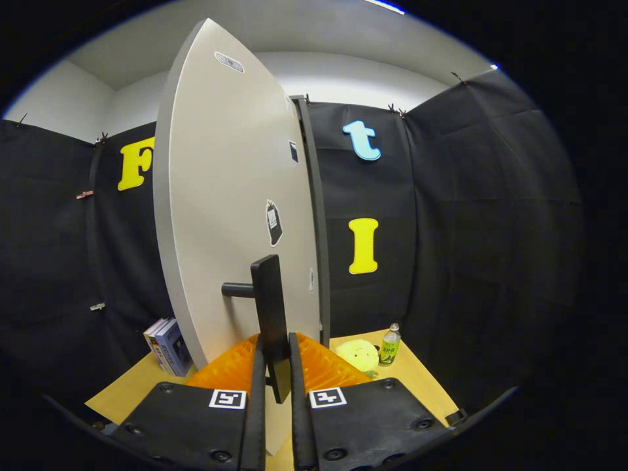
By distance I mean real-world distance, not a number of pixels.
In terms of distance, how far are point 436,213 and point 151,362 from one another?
1618 mm

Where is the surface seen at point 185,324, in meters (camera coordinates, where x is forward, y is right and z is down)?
(0.100, -0.074, 0.061)

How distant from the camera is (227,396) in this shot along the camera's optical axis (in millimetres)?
53

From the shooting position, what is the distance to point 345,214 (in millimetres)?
1072

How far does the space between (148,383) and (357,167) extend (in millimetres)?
1494

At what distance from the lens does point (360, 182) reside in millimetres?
1076

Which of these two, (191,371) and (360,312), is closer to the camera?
(191,371)

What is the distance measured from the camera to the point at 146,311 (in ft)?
2.713

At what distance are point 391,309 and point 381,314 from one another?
70mm

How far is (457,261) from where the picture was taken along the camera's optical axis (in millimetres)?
885

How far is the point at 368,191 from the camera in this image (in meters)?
1.089

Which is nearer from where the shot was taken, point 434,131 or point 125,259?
point 125,259

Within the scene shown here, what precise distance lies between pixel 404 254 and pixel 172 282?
1225 mm

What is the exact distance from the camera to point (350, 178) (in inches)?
41.84

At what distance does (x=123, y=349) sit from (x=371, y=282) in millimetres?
1544

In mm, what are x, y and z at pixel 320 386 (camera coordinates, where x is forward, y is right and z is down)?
(72, 6, 75)

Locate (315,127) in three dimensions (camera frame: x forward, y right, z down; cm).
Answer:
(100.2, 3.2, -64.9)

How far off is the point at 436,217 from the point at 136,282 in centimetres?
163.8

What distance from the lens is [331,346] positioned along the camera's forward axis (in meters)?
0.799

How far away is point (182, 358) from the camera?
22.24 inches
